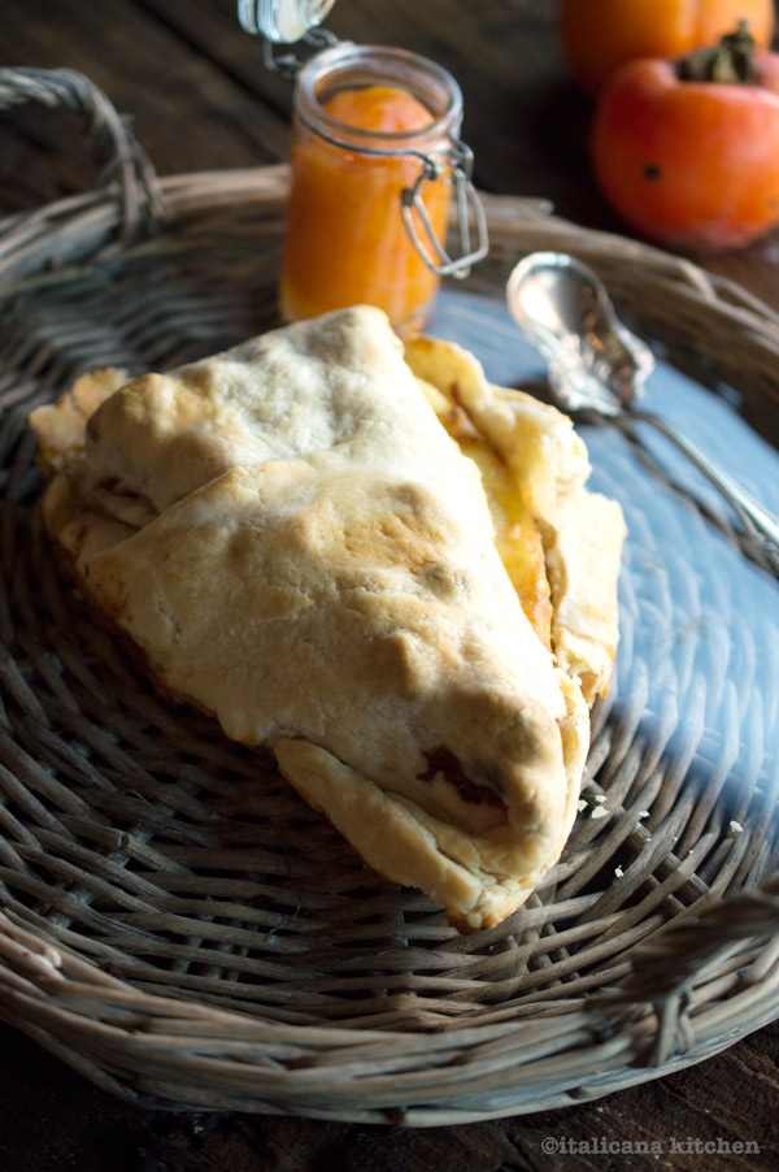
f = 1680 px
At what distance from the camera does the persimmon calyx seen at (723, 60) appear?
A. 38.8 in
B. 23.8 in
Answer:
B
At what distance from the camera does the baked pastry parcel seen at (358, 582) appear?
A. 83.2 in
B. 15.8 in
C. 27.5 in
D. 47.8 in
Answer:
B
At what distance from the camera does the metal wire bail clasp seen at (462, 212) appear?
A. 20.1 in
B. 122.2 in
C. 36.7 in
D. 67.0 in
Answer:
A
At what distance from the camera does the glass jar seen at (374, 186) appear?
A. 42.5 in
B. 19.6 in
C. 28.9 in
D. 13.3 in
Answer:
B
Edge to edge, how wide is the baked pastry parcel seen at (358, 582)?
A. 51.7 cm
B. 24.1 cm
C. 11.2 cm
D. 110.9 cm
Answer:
C
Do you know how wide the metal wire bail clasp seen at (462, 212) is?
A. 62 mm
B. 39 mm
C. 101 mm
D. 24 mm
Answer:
D
